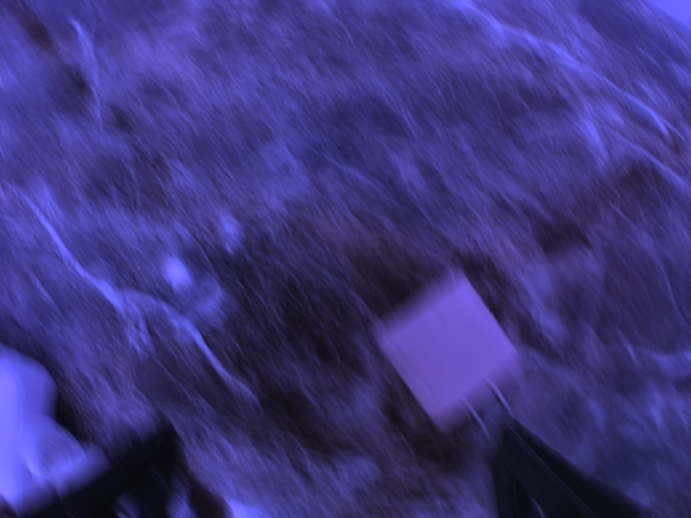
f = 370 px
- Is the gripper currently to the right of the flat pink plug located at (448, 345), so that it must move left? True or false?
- false
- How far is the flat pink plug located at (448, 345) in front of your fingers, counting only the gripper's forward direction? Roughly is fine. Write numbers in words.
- thirty-eight millimetres
